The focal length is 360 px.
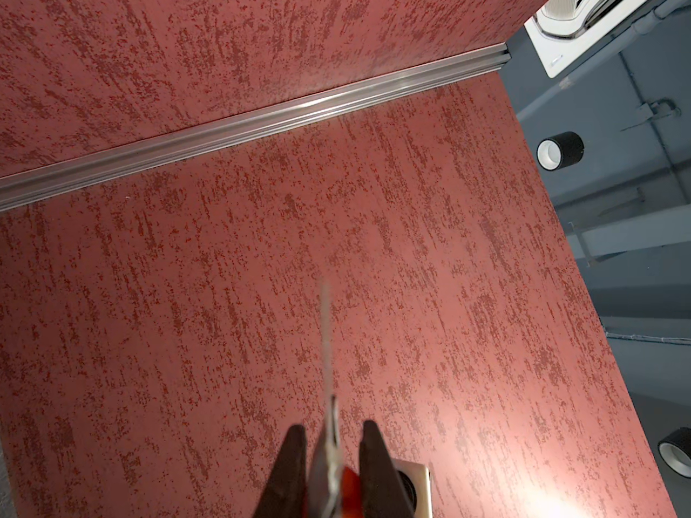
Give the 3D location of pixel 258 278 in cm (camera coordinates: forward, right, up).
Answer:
(58.9, -14.3, -2.8)

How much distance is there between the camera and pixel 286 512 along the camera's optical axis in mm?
63

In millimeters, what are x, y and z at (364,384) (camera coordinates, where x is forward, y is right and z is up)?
(608, 29, -189)

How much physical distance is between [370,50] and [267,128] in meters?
0.201

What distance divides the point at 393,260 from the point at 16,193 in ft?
1.903

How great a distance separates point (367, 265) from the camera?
0.629 m

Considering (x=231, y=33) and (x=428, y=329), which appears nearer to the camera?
(x=231, y=33)

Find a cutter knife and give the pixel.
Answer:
(329, 447)

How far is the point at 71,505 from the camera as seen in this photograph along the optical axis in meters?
0.508

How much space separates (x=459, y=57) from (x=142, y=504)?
858 millimetres

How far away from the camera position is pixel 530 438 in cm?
65.8

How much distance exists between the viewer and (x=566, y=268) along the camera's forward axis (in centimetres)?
70.9

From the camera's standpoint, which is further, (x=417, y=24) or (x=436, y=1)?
(x=417, y=24)

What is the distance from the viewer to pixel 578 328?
0.700 meters

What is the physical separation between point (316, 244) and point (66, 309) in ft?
1.264

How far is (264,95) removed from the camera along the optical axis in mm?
551

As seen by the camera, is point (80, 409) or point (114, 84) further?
point (80, 409)

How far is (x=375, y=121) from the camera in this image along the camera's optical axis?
0.658 m
